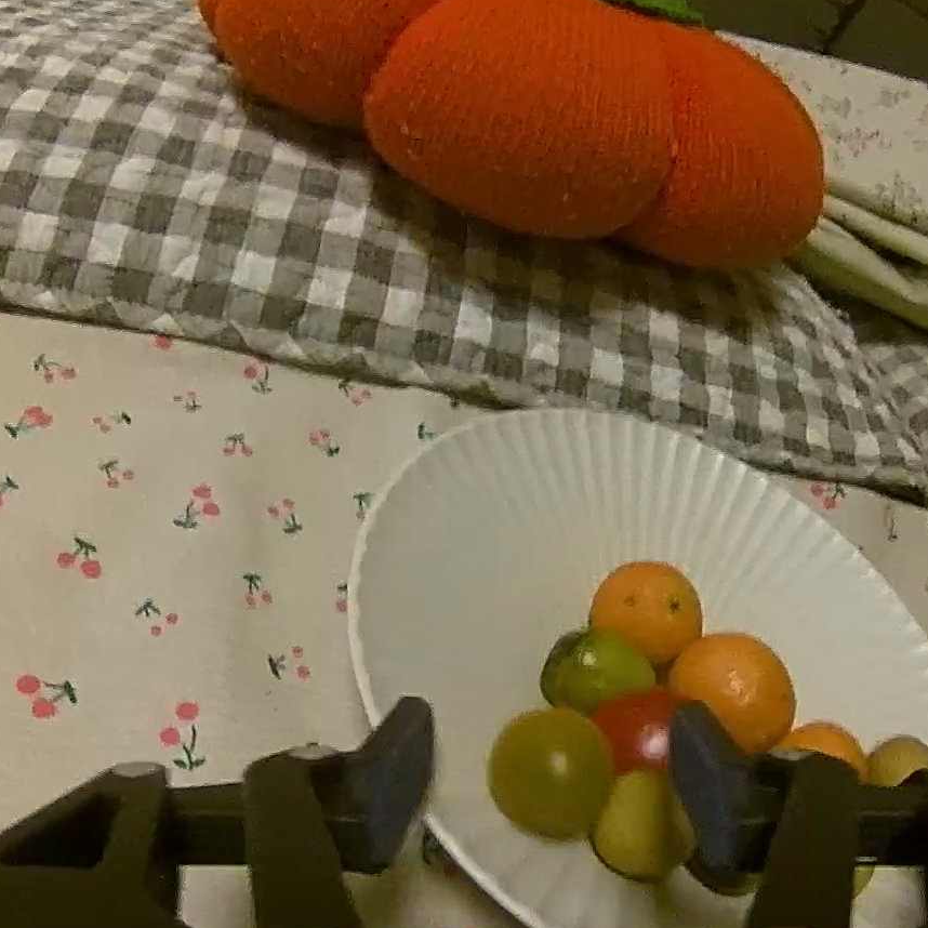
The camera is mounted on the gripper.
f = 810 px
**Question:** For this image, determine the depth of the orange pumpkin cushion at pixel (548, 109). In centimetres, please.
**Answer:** 28.1 cm

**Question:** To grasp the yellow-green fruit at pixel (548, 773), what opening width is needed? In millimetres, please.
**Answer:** 30 mm

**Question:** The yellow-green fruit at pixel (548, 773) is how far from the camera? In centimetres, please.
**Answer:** 18.1 cm

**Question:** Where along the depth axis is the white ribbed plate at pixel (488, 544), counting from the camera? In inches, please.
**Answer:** 9.6 in

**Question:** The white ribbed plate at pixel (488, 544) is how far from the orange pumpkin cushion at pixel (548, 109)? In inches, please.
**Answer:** 6.7 in

